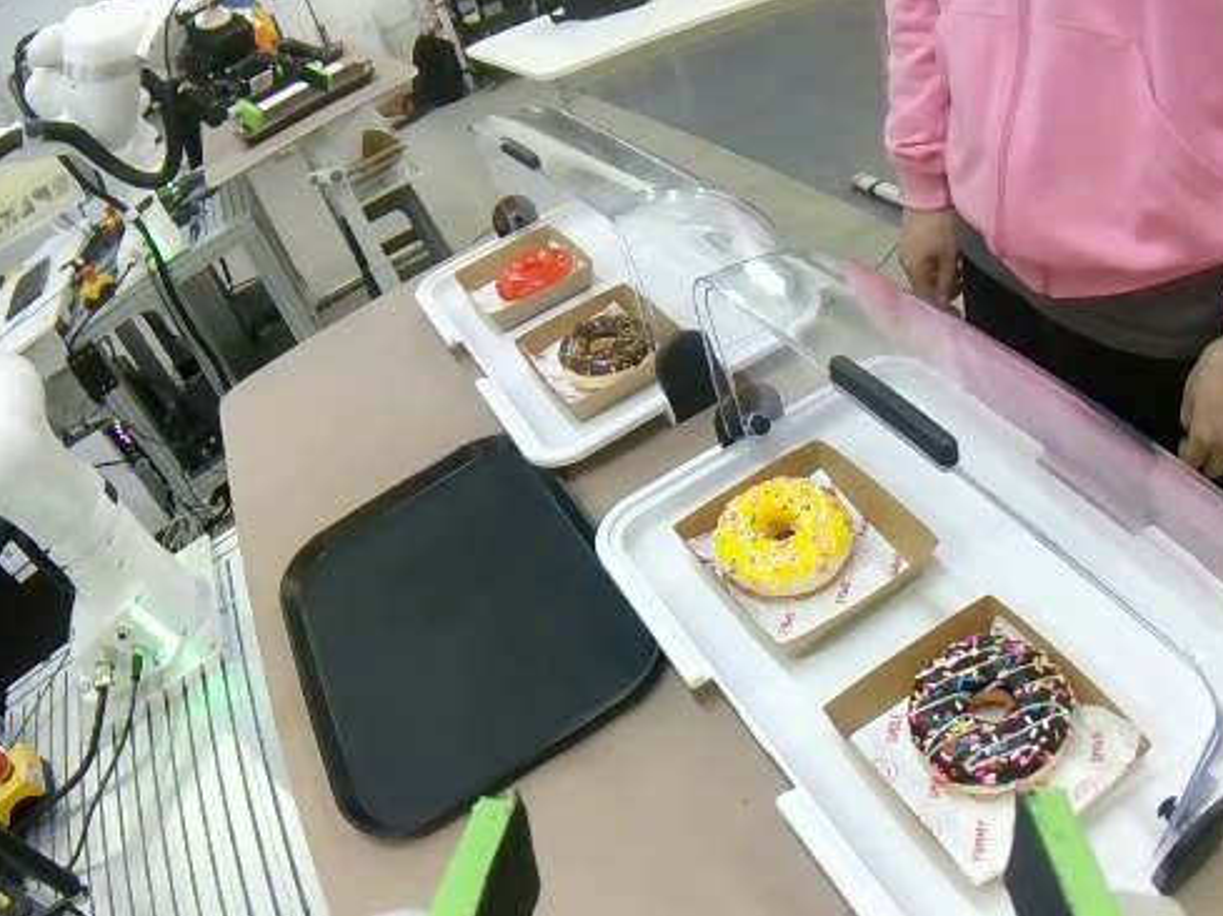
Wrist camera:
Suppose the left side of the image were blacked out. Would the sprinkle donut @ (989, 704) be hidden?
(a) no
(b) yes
a
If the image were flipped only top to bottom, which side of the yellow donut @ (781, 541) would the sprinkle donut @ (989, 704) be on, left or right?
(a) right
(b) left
a
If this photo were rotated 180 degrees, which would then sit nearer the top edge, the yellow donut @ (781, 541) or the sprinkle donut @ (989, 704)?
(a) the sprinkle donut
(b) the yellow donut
a
